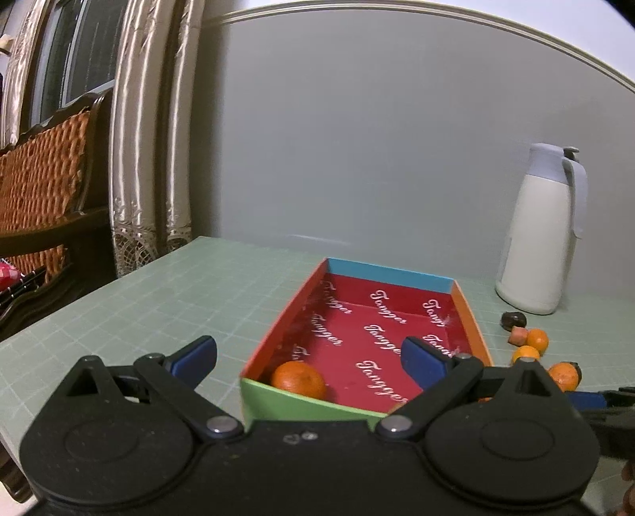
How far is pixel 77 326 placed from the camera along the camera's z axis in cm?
26.2

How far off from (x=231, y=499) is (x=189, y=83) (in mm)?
680

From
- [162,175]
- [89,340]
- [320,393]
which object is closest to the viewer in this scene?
[320,393]

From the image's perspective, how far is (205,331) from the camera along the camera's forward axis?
29.7cm

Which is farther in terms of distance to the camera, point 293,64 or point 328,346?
point 293,64

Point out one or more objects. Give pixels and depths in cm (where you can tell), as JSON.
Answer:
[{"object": "orange", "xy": [298, 379], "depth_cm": 19.1}, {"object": "white thermos jug", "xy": [539, 234], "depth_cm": 34.0}, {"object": "wicker-backed wooden bench", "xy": [43, 179]}, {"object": "colourful cardboard box", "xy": [468, 318], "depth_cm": 25.5}]

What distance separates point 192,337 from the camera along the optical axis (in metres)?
0.286

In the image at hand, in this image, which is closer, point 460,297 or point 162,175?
point 460,297

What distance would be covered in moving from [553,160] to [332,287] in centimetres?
38.5

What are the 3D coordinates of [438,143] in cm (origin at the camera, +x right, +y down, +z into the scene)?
(23.6, -23.3, 48.1)

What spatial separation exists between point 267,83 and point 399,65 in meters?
0.273

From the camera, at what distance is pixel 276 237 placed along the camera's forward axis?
0.635 m

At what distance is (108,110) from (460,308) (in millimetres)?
827

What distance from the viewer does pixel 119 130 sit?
486 millimetres

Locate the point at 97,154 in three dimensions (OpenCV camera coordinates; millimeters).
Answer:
(-529, -280, 548)

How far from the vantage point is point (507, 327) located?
1.076 ft

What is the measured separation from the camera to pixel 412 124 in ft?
1.587

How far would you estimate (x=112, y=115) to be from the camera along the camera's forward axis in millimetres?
491
